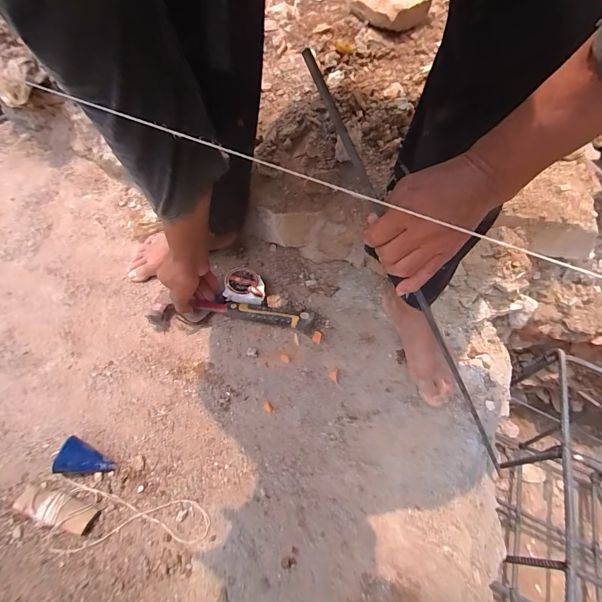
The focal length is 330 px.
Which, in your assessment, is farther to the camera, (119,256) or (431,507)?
(119,256)

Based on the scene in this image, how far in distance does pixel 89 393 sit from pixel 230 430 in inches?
8.58

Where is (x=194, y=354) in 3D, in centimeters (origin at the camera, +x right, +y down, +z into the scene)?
(-17.5, 8.8, 53.9)

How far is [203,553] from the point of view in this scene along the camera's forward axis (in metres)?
0.39

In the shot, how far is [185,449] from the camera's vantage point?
17.76 inches

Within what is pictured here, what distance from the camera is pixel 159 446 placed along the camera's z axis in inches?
17.67

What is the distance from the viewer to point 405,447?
49.2 cm

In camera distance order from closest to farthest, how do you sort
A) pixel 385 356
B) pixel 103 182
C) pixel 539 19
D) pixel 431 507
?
pixel 539 19 < pixel 431 507 < pixel 385 356 < pixel 103 182

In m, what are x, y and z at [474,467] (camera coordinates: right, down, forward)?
(0.261, 0.251, 0.500)

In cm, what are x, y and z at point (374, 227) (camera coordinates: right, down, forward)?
(7.2, -7.2, 32.7)

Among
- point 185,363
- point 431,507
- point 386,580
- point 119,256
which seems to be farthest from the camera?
point 119,256

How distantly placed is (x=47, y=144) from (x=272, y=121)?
2.004ft

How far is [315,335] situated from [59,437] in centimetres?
39.9

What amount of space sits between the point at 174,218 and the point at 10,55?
0.64m

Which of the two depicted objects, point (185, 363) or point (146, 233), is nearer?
point (185, 363)

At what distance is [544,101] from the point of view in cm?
26.1

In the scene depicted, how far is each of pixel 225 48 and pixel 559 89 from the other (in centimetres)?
31.8

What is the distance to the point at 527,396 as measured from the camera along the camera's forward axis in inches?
42.17

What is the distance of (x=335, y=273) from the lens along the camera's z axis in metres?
0.66

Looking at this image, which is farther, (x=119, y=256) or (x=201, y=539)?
(x=119, y=256)

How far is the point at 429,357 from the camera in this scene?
53.7 cm

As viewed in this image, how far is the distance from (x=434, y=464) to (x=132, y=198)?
78.4 cm

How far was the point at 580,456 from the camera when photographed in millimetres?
599
